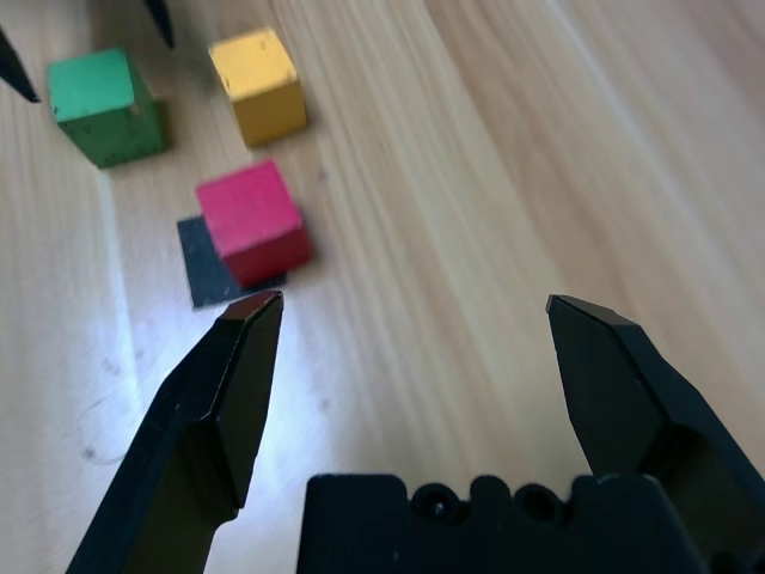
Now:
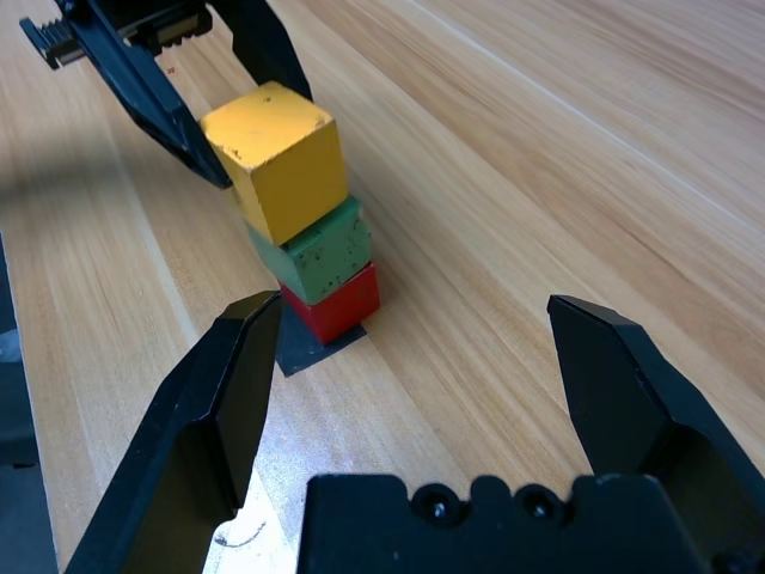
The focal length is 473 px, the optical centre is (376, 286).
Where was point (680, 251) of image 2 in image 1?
[641, 284]
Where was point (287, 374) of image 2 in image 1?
[196, 306]
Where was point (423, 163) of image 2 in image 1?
[414, 103]
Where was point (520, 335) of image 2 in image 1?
[441, 330]
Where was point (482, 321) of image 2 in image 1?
[408, 303]
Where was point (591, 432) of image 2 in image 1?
on the gripper
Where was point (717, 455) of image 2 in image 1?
on the gripper
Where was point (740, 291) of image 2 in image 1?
[680, 345]
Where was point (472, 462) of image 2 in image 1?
[346, 444]
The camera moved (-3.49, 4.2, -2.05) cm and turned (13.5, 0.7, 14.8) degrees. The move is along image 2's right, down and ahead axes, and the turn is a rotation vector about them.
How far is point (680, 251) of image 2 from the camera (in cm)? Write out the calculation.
In image 1: (641, 284)
Lens distortion: small
With the camera's turn undone = (641, 284) rotated by (-13.5, -0.7, -14.8) degrees = (641, 327)
Shift in y = 327 - 251 = 76 px
Pixels from centre = 327 - 286 = 41 px
Depth = (focal length · move down - pixels from centre · move ahead) / shift = (473 · 4.2 - 41 · (-2.05)) / 76 = (1986.6 - (-84.05)) / 76 = 2070.65 / 76 = 27.2 cm
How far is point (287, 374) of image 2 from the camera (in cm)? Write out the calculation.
In image 1: (196, 306)
Lens distortion: small
With the camera's turn undone = (196, 306) rotated by (-13.5, -0.7, -14.8) degrees = (207, 470)
Shift in y = 470 - 374 = 96 px
Pixels from centre = 470 - 286 = 184 px
Depth = (focal length · move down - pixels from centre · move ahead) / shift = (473 · 4.2 - 184 · (-2.05)) / 96 = (1986.6 - (-377.2)) / 96 = 2363.8 / 96 = 24.6 cm
